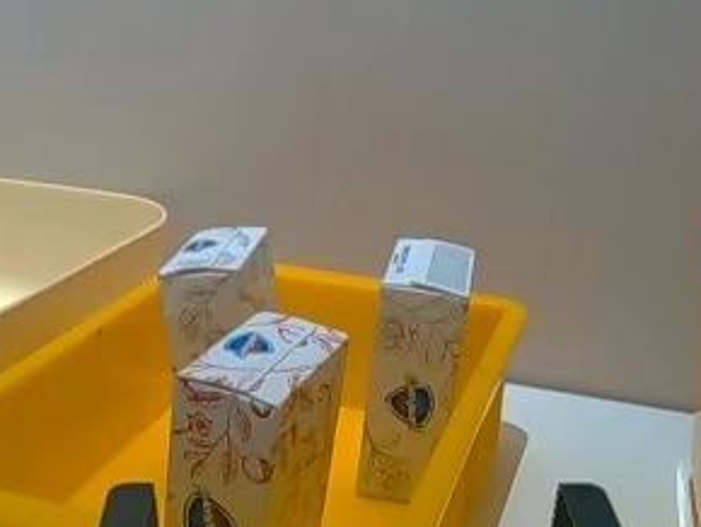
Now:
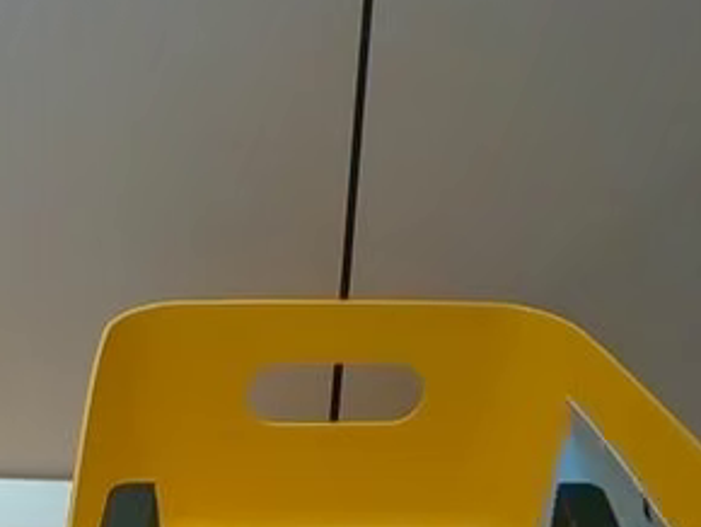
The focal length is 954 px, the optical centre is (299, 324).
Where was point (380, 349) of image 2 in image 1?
out of view
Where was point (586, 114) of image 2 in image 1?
out of view
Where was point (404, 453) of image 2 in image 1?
out of view
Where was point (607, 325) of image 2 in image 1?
out of view
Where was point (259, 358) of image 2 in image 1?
out of view
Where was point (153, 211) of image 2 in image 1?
out of view
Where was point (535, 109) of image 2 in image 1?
out of view
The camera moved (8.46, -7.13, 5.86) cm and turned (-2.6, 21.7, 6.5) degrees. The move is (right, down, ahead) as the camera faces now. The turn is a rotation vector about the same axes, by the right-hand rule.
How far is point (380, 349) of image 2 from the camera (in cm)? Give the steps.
In image 1: out of view, so can't triangulate
Depth: about 42.6 cm
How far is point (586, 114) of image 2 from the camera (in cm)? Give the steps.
In image 1: out of view, so can't triangulate
Depth: about 42.0 cm
